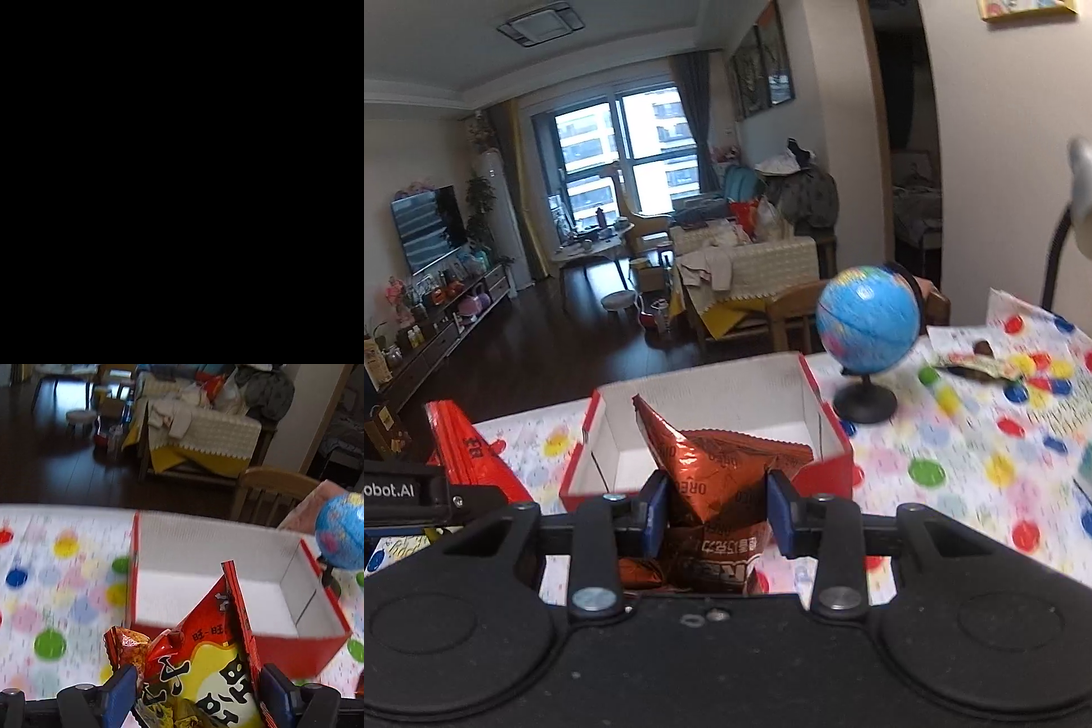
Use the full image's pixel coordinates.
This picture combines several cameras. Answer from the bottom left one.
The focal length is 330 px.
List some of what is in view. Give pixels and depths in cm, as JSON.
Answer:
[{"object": "open red box", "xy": [302, 654], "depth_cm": 37.8}]

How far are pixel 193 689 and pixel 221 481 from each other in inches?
85.37

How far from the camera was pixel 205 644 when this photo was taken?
13.4cm

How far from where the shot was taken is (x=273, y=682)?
10.6cm

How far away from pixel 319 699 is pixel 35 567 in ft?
1.642

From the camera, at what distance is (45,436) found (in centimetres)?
259.2

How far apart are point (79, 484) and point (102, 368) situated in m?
2.576

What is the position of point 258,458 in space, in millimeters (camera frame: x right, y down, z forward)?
(496, -586, 2124)

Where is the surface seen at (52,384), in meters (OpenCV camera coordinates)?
(-1.646, -2.098, 3.687)

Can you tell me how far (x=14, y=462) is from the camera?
2.201 meters

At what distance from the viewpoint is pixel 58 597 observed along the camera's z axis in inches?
18.45

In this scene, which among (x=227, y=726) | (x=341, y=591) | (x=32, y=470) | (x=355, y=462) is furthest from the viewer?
(x=355, y=462)

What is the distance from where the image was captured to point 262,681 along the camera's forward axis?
0.379 feet

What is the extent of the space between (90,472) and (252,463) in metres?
1.114

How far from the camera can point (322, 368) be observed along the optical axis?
5.885 ft

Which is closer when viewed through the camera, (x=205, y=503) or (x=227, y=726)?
(x=227, y=726)

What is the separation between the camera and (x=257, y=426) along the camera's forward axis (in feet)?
6.360

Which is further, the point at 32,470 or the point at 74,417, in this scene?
the point at 74,417
